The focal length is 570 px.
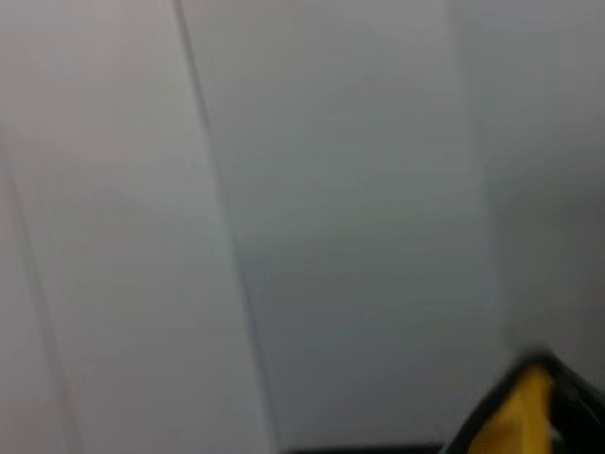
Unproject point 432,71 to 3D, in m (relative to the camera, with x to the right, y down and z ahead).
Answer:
(0.133, -0.155, 0.568)

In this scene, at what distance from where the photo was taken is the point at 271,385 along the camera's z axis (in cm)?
64.9

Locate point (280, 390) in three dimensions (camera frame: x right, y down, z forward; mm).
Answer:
(-18, 181, 649)

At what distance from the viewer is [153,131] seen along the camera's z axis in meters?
0.612

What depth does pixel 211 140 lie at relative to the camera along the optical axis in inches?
24.43

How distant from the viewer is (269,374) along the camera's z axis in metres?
0.647

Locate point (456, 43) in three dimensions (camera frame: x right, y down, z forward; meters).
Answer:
(0.154, -0.179, 0.561)

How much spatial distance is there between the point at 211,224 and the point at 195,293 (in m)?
0.078

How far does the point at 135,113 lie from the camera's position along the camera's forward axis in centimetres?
60.9

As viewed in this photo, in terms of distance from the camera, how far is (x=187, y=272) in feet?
2.065

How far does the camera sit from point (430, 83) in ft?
1.870

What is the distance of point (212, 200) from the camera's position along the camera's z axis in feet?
2.064

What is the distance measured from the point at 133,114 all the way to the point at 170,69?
62 mm

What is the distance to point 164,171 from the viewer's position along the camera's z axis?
616 millimetres
